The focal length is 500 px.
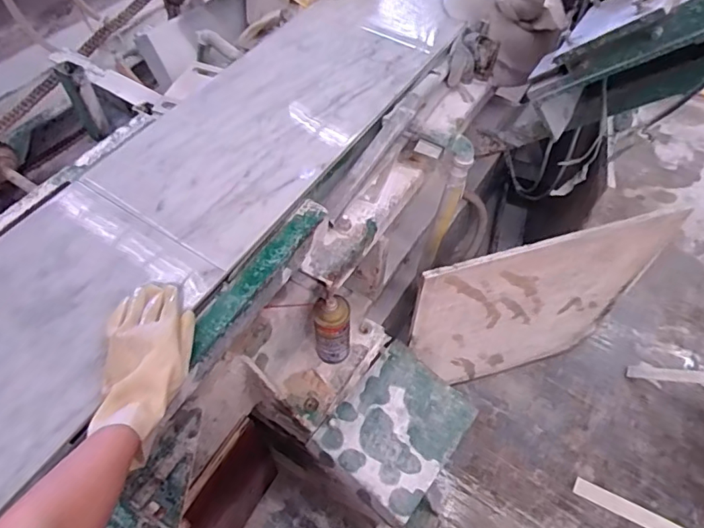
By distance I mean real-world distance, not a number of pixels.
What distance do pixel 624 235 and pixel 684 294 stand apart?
0.771 m

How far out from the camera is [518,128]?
98.2 centimetres

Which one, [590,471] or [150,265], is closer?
[150,265]

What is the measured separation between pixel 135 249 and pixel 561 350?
1111mm

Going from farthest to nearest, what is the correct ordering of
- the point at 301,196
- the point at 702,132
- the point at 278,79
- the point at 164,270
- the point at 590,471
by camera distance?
the point at 702,132
the point at 590,471
the point at 278,79
the point at 301,196
the point at 164,270

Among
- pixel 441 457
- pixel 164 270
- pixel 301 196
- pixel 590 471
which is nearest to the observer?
pixel 164 270

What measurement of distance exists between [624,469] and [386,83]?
1102 millimetres

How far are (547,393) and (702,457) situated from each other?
0.417 metres

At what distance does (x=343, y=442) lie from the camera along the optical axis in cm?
90.0

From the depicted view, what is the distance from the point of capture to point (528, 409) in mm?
1281

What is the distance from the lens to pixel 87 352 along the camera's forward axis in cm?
57.8

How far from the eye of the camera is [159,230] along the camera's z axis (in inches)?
26.77

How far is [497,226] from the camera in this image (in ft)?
4.861

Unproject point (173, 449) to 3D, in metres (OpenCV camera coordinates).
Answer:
(-0.244, 0.253, 0.681)

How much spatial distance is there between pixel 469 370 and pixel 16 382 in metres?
0.965

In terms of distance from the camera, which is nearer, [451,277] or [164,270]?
[164,270]

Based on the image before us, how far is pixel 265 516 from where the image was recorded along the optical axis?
44.89 inches

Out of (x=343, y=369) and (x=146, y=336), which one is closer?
(x=146, y=336)

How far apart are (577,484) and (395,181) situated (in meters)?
0.861

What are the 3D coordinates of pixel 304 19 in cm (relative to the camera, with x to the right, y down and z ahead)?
(-8.9, -46.3, 93.6)

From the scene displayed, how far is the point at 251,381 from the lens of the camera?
0.813 meters

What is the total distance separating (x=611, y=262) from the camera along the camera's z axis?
100.6cm

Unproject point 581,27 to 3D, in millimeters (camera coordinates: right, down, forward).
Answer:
(336, -345, 721)
